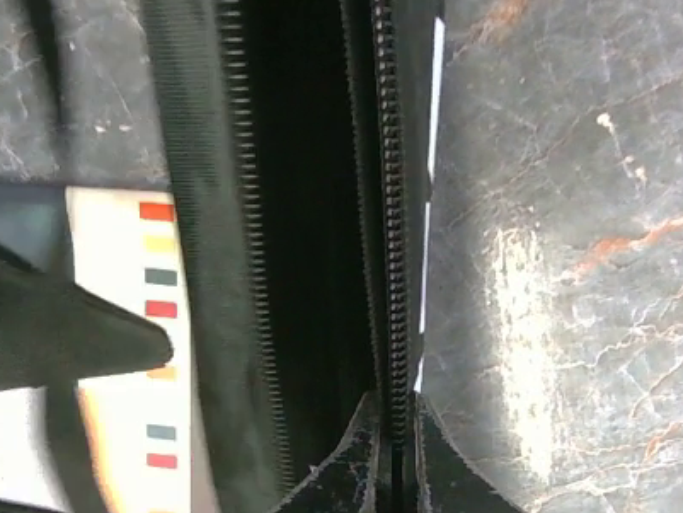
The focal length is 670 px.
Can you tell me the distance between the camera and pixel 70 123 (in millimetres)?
290

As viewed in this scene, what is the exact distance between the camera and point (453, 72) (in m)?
0.261

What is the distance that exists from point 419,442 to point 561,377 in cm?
18.1

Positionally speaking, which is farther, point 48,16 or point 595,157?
point 48,16

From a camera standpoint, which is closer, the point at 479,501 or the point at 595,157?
the point at 479,501

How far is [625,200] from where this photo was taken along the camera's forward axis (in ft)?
0.840

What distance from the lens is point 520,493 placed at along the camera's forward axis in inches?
10.96

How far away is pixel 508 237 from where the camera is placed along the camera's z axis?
266 millimetres

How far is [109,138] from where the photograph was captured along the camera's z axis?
0.288 m

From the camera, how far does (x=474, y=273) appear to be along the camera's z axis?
270 millimetres

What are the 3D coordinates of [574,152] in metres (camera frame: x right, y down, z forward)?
(0.092, -0.041, 0.257)

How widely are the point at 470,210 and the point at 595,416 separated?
0.102 meters

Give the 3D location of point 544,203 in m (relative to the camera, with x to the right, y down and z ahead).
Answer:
(0.081, -0.021, 0.262)

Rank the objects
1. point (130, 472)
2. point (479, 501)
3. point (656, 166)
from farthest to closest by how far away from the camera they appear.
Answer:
point (130, 472) → point (656, 166) → point (479, 501)

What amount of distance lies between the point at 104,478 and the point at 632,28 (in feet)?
0.965

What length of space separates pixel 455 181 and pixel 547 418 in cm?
10.7

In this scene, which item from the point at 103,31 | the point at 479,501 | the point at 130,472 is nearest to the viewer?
the point at 479,501

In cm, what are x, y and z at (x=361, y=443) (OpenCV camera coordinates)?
(0.3, 3.1, 10.8)

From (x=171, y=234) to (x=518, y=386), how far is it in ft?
0.521

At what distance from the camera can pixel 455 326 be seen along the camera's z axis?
10.78 inches

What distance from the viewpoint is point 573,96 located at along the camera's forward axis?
255 mm

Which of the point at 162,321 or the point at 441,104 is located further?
the point at 162,321

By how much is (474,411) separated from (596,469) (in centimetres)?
5.9
